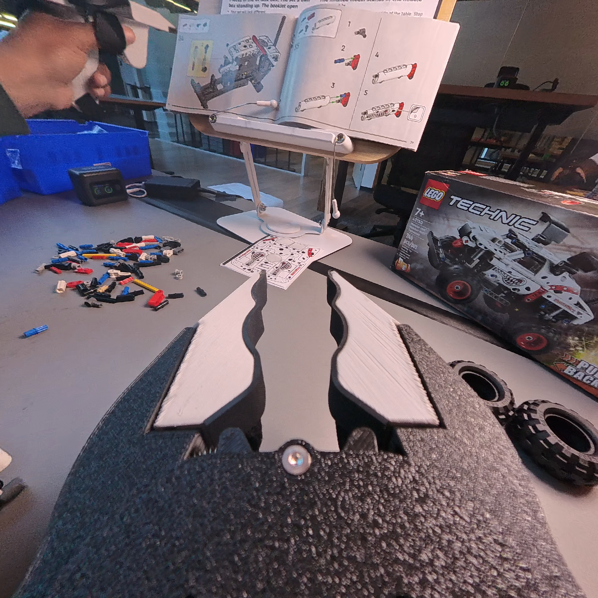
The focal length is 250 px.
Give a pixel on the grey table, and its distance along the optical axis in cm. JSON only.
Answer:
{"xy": [97, 388], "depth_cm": 19.5}

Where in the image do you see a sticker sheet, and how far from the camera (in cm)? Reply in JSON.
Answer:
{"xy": [275, 262], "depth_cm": 37.3}

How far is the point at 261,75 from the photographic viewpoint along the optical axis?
0.338 metres

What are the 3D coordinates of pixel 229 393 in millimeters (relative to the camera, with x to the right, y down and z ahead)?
(-19, 26, 69)

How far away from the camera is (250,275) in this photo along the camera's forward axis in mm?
346

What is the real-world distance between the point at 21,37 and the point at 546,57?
376.1cm

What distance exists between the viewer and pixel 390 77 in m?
0.287

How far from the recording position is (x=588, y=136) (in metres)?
2.378

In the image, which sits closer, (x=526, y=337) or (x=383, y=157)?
(x=526, y=337)

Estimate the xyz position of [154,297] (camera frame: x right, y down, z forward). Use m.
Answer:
(-0.159, -0.001, 0.276)

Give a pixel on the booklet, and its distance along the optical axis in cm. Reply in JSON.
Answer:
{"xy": [291, 64], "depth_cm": 31.5}

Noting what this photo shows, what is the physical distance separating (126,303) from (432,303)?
1.217 feet

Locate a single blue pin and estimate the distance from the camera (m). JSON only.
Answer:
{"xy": [35, 330], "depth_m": 0.229}

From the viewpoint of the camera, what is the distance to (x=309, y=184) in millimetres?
3642

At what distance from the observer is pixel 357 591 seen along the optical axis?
3.7 cm

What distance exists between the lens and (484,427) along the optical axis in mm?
62

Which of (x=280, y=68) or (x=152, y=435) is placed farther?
(x=280, y=68)

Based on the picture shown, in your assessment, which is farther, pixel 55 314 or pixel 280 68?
pixel 280 68

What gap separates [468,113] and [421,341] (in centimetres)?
159.2

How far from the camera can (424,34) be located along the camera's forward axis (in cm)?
27.3

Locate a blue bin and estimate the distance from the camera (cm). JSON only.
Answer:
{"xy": [74, 152], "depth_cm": 51.2}

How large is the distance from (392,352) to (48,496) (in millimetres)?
206
